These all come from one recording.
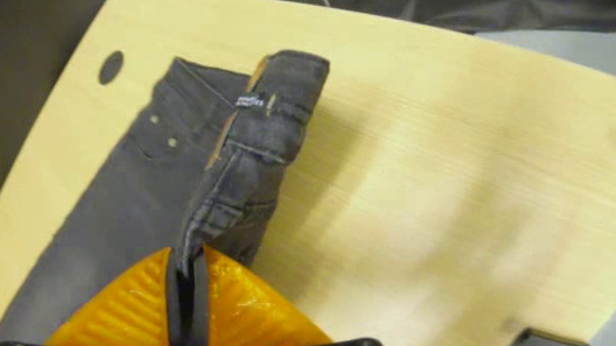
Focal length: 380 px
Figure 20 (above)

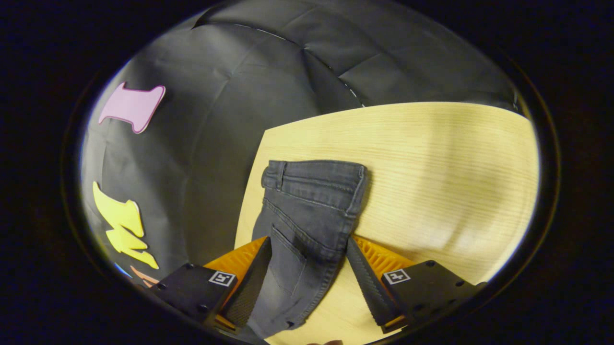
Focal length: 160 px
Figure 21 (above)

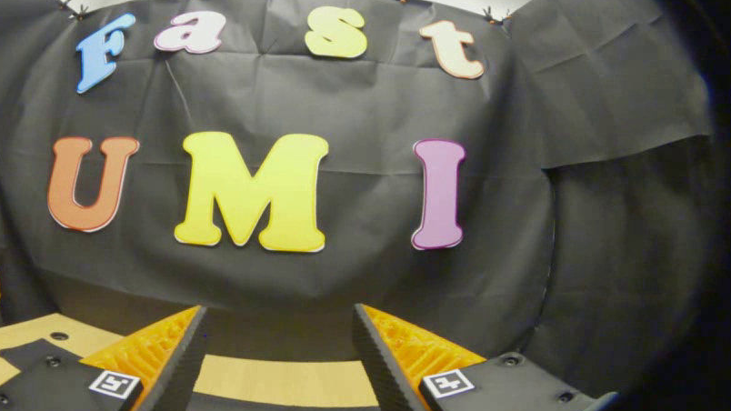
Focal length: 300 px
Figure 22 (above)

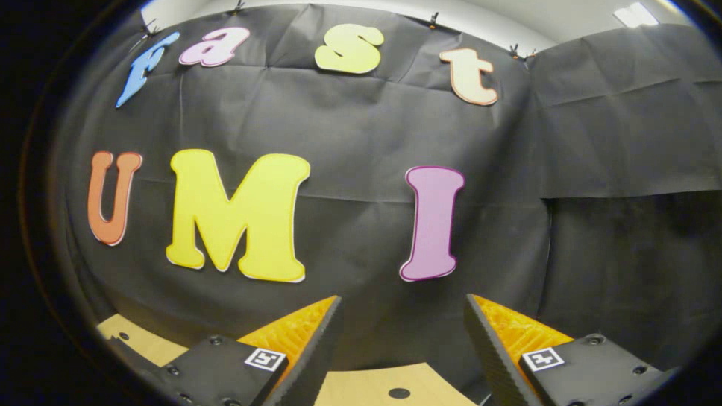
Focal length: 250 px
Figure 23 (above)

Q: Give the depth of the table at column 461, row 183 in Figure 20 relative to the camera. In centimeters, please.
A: 24.3cm
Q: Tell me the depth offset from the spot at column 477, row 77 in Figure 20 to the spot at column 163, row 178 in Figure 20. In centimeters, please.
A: 9.8cm
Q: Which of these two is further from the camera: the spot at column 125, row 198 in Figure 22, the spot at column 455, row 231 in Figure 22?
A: The spot at column 455, row 231 in Figure 22
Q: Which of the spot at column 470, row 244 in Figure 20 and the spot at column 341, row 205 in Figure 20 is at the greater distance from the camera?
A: The spot at column 341, row 205 in Figure 20
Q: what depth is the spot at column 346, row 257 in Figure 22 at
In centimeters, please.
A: 89.6cm
